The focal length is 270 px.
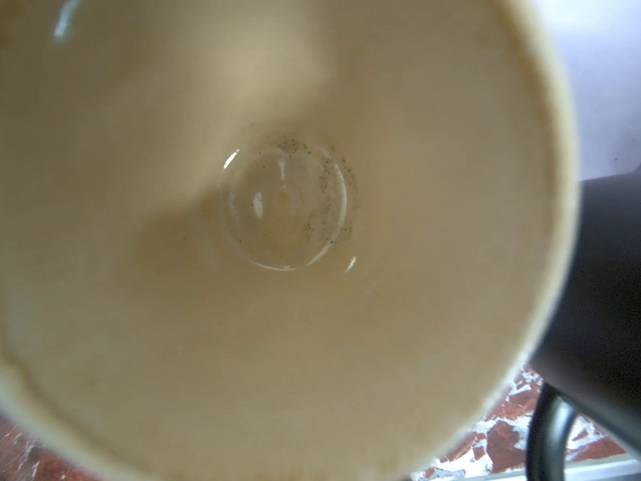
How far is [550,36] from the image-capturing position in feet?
0.405

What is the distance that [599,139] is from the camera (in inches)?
5.46

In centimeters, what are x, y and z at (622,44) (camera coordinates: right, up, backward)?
(14.3, 8.7, -13.3)

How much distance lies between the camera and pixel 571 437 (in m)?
0.168

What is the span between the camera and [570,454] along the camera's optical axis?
0.556ft

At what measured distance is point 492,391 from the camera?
4.7 cm

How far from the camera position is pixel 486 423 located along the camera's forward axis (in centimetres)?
15.8

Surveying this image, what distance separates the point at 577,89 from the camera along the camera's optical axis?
13.3 centimetres

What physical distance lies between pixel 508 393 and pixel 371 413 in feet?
0.496

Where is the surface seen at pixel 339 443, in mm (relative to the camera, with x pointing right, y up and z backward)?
(3, -34, -48)

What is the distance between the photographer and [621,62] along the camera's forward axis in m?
0.135

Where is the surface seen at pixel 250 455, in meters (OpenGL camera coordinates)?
(-0.012, -0.034, -0.045)

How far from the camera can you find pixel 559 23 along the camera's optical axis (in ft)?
0.419
